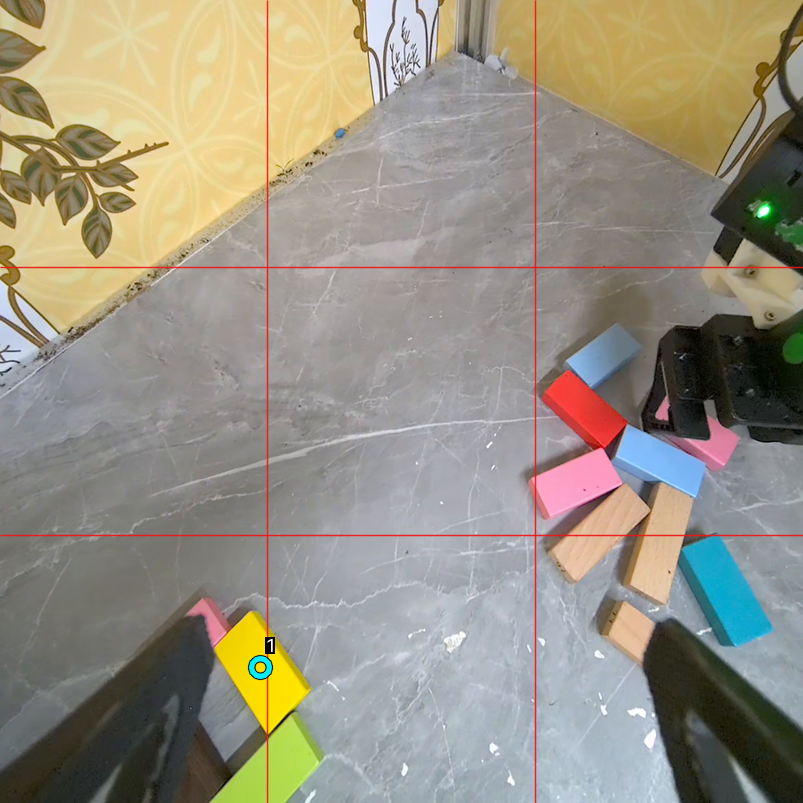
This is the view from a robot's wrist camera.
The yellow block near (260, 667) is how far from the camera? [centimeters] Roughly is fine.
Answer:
Depth: 28cm.
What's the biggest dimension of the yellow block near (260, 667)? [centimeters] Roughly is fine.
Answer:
My estimate is 6cm.
